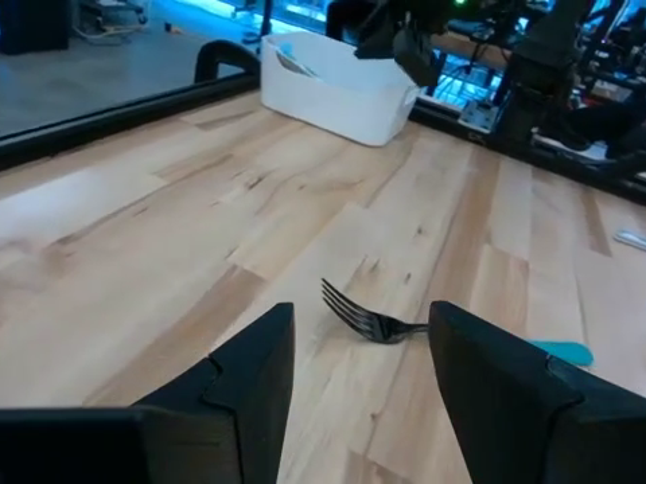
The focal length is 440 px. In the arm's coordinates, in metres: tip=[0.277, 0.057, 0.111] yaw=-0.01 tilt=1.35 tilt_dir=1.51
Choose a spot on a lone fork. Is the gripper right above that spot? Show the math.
Lone fork: at (362, 323)
Spot straight below the gripper: below the picture
Gap right in the picture ≈ 0.043 m
Gap up in the picture ≈ 0.127 m
Picture right, in the arm's axes = (cos(yaw), sin(yaw)) = (cos(-0.01), sin(-0.01)) = (1.000, -0.010)
Picture up, in the arm's axes = (-sin(yaw), cos(yaw)) = (0.010, 1.000)
Move = gap right × picture right + gap up × picture up = 0.043 × (1.000, -0.010) + 0.127 × (0.010, 1.000) = (0.044, 0.127) m
Goal = tip + move = (0.277, 0.057) + (0.044, 0.127) = (0.321, 0.184) m
Distance to move = √(0.044² + 0.127²) = 0.134 m
Lined up (within 0.02 m)? 0.134 ≥ 0.02, so no
